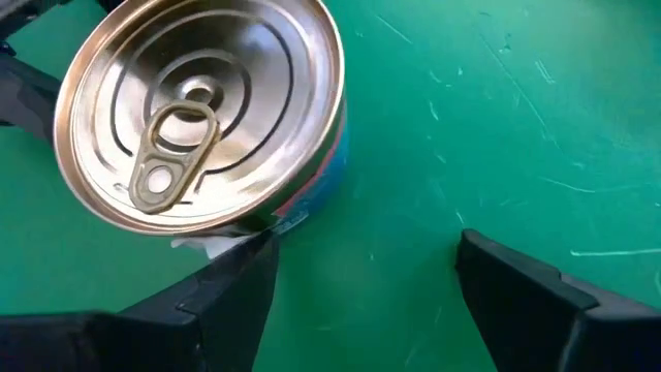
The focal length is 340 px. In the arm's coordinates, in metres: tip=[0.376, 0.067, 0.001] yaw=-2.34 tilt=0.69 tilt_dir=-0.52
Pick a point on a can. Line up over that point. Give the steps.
Can: at (196, 114)
Where the gripper would land: (368, 246)
Gap right in the picture ≈ -0.044 m
Gap up in the picture ≈ 0.034 m
Picture right, in the arm's axes = (cos(yaw), sin(yaw)) = (cos(-2.34), sin(-2.34)) = (-0.696, -0.718)
Picture up, in the arm's axes = (-sin(yaw), cos(yaw)) = (0.718, -0.696)
Move = gap right × picture right + gap up × picture up = -0.044 × (-0.696, -0.718) + 0.034 × (0.718, -0.696) = (0.055, 0.008) m
New position = tip + move = (0.376, 0.067) + (0.055, 0.008) = (0.431, 0.075) m
Distance to move = √(0.055² + 0.008²) = 0.056 m
Lined up before moving (within 0.02 m)? 0.056 ≥ 0.02, so no
